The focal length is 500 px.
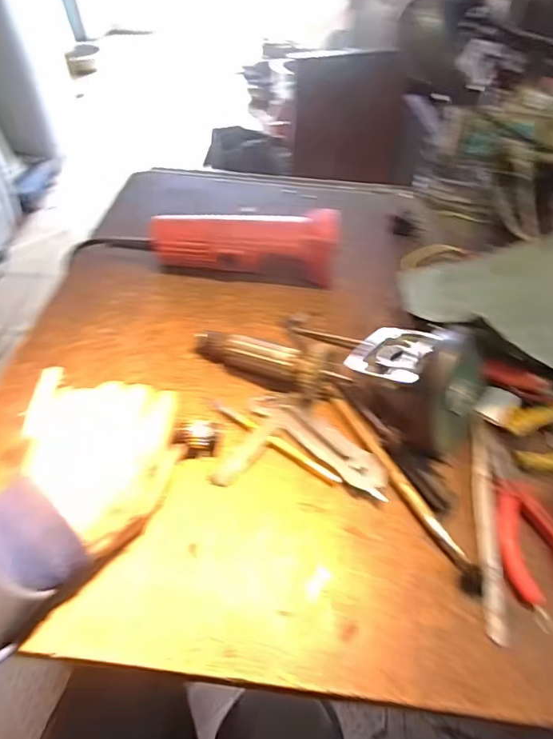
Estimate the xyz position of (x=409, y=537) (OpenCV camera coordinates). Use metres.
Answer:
(0.099, 0.124, 0.375)

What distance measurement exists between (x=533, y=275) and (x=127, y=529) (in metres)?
0.457

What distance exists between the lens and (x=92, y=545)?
32.6 cm

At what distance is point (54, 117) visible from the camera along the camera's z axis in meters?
2.234

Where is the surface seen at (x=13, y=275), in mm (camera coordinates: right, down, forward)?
(-945, -338, 1776)

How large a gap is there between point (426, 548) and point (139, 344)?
1.038 ft

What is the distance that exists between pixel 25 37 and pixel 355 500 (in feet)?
7.909

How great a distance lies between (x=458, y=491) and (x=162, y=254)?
0.378m

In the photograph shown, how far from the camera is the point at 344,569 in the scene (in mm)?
364

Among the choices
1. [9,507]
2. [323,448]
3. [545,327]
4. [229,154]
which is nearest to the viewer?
[9,507]

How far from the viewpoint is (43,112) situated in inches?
85.31

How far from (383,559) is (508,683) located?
103 millimetres

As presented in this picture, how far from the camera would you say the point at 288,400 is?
0.450 meters

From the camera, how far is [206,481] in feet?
1.309

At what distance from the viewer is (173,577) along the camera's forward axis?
355 millimetres

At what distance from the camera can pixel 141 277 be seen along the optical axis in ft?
1.771

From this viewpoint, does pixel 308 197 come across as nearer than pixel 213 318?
No

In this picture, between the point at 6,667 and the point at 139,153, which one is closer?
the point at 6,667

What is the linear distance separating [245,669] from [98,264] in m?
0.408

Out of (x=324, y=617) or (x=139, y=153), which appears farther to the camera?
(x=139, y=153)

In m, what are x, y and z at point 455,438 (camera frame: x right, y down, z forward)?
(0.149, 0.057, 0.418)

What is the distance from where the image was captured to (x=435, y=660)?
332mm

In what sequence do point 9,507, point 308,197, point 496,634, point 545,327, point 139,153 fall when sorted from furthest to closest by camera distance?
1. point 139,153
2. point 308,197
3. point 545,327
4. point 496,634
5. point 9,507
